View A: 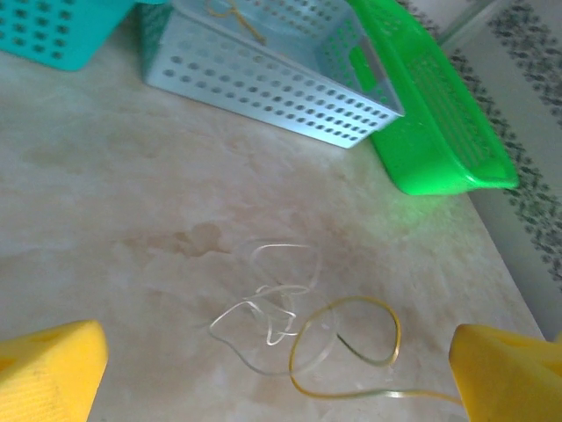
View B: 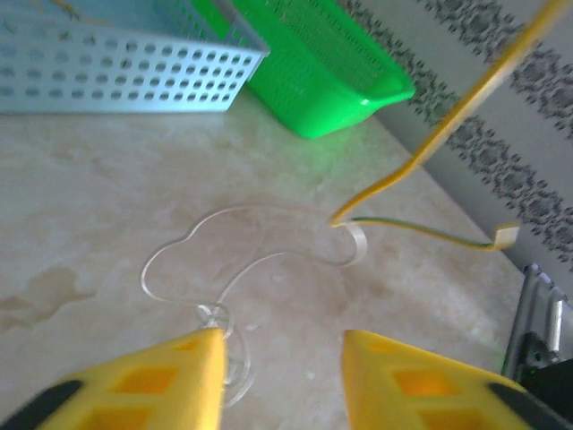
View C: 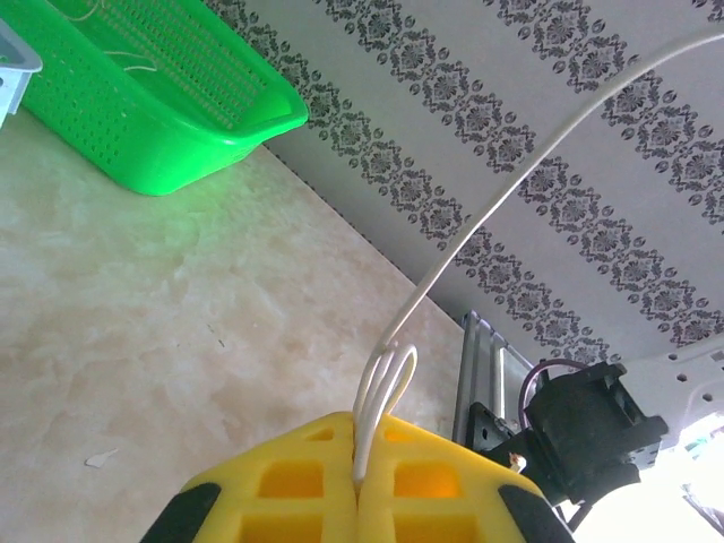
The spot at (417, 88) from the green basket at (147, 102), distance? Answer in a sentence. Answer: Measured in 3D, the distance from the spot at (417, 88) to the green basket at (147, 102) is 0.404 meters.
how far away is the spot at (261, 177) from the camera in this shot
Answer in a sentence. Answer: The spot at (261, 177) lies at roughly 0.534 meters from the camera.
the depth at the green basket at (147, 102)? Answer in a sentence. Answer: In this image, the depth of the green basket at (147, 102) is roughly 0.285 meters.
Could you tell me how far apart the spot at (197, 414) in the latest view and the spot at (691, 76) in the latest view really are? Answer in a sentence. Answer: The vector from the spot at (197, 414) in the latest view to the spot at (691, 76) in the latest view has a length of 0.625 meters.
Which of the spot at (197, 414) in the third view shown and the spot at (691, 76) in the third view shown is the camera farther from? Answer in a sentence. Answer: Measured from the camera, the farther of the spot at (197, 414) in the third view shown and the spot at (691, 76) in the third view shown is the spot at (691, 76) in the third view shown.
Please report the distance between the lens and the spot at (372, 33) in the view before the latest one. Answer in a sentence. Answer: The spot at (372, 33) in the view before the latest one is at a depth of 0.691 meters.
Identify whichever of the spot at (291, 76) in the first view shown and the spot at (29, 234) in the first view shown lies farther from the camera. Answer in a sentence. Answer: Of the spot at (291, 76) in the first view shown and the spot at (29, 234) in the first view shown, the one sitting further away is the spot at (291, 76) in the first view shown.
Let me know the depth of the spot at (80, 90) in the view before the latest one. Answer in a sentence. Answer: The range from the camera to the spot at (80, 90) in the view before the latest one is 0.263 meters.
